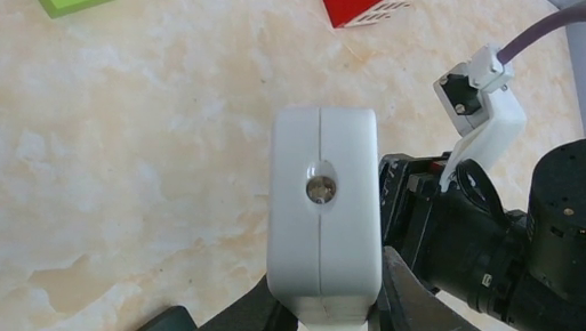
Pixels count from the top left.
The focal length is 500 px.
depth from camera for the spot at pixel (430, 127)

52.1 centimeters

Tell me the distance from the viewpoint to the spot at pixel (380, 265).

8.8 centimeters

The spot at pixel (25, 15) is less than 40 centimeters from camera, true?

Yep

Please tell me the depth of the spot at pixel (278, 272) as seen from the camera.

8.8 centimeters

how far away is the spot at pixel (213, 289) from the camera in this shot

32.8 centimeters

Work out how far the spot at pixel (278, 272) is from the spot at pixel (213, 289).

25.3 centimeters

